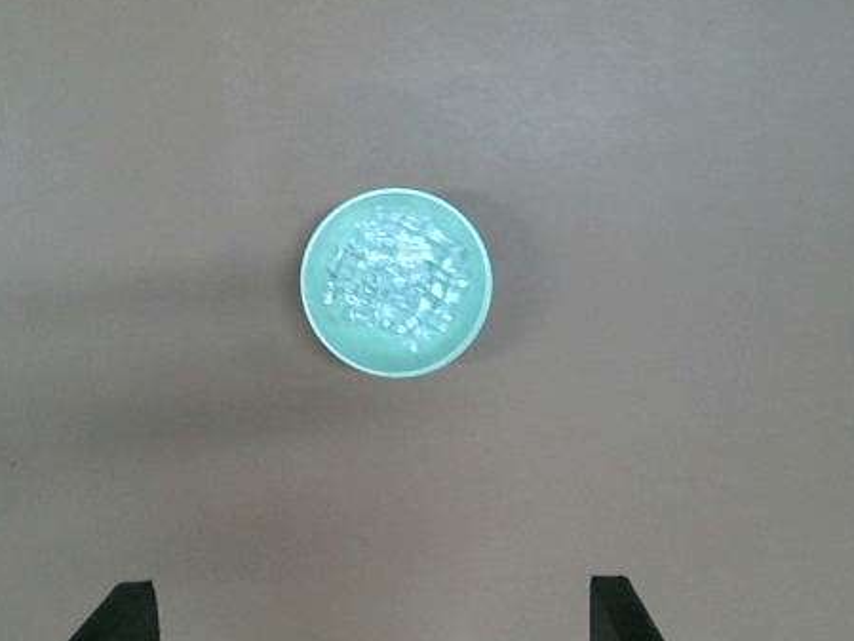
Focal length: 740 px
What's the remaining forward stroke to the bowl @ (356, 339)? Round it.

approx. 39 centimeters

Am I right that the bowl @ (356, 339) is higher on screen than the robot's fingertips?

yes

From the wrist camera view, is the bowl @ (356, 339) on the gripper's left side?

yes

